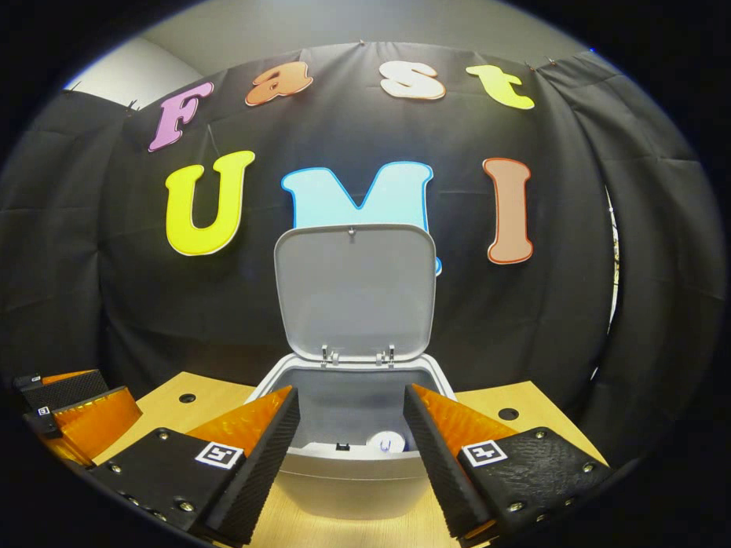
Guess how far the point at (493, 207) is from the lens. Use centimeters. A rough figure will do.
Roughly 51 centimeters from the viewpoint.
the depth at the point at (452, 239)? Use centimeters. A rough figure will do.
Roughly 52 centimeters from the viewpoint.
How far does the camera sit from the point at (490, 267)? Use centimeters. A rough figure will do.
Somewhere near 54 centimeters.
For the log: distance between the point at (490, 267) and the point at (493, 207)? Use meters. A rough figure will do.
Looks like 0.16 meters.
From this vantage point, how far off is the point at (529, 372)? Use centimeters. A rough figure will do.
58 centimeters.
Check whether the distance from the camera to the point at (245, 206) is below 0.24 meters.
No
